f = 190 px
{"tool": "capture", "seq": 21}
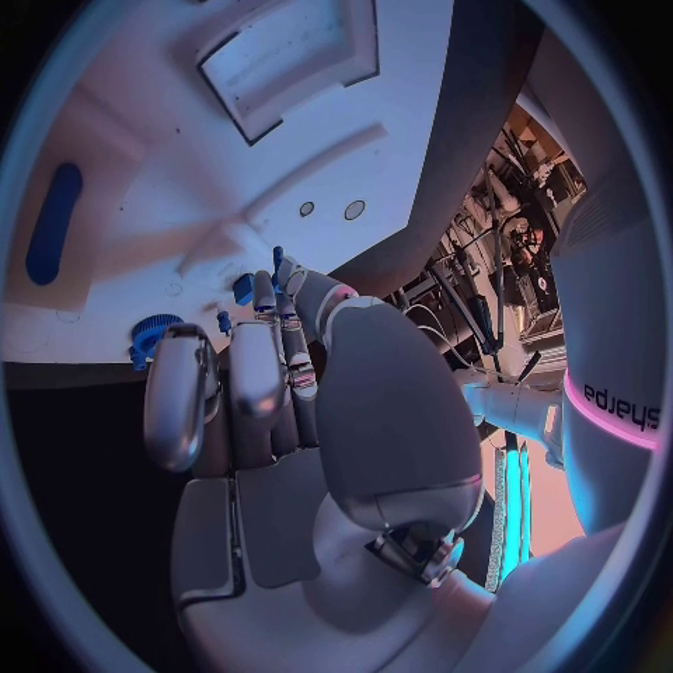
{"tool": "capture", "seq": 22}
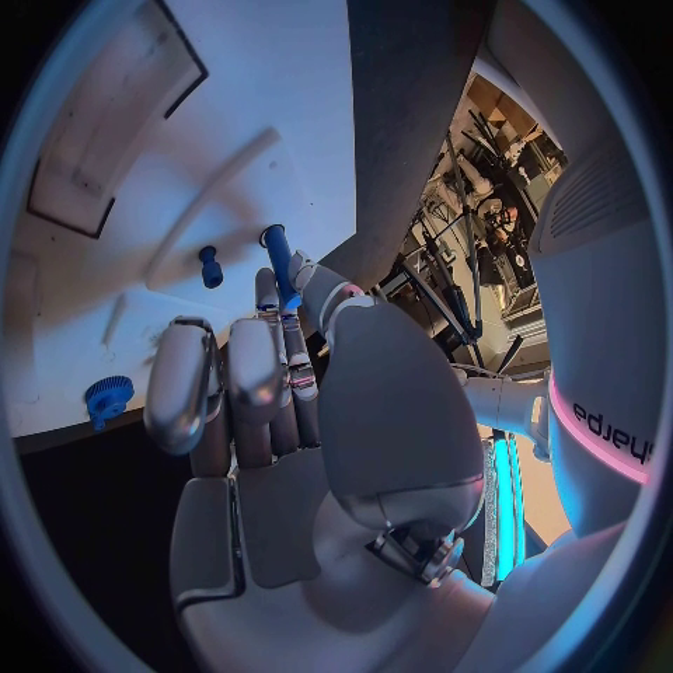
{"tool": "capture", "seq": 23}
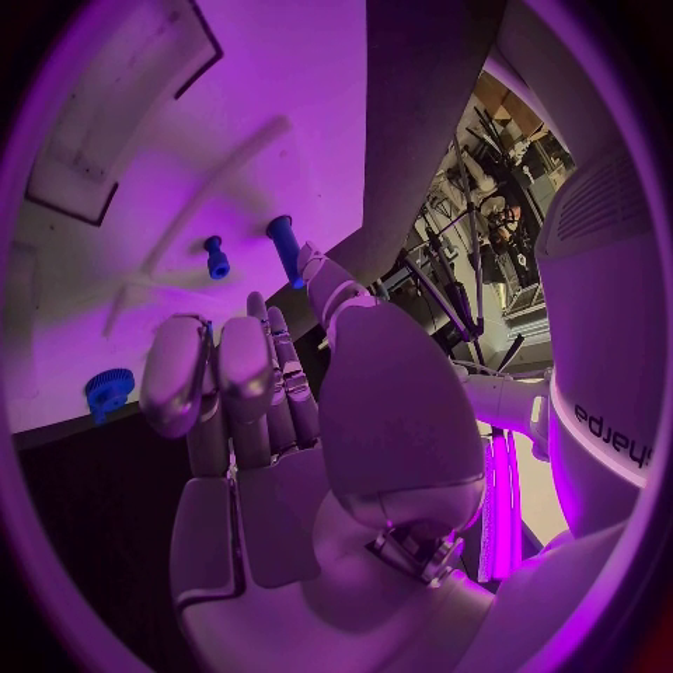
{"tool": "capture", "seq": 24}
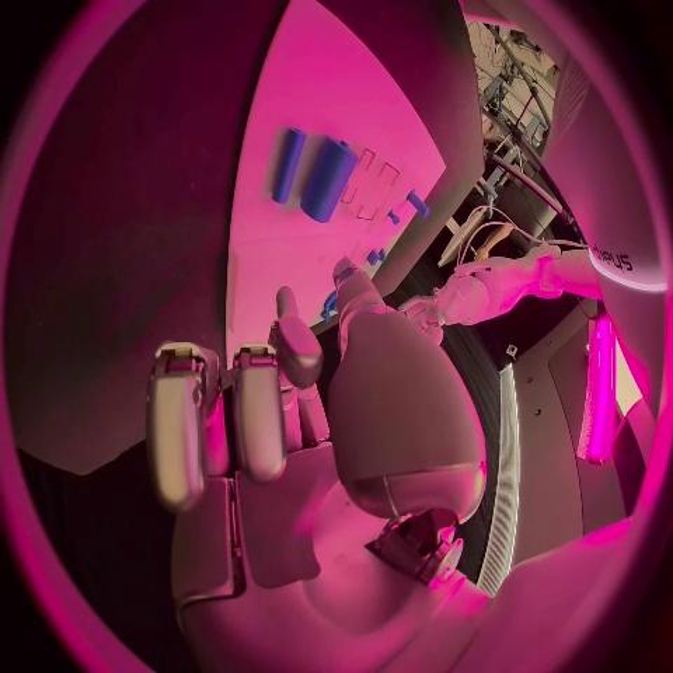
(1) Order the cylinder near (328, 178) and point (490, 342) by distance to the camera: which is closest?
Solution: The cylinder near (328, 178).
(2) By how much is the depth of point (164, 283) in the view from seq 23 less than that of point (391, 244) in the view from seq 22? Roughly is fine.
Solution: 270 millimetres.
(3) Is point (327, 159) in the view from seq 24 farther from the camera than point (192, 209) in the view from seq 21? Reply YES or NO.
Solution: YES.
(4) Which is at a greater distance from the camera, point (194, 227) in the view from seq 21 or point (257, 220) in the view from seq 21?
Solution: Point (257, 220) in the view from seq 21.
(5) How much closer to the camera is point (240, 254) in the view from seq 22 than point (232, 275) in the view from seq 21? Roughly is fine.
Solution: 25 millimetres.
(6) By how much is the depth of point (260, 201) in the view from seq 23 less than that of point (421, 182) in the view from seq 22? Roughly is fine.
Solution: 111 millimetres.
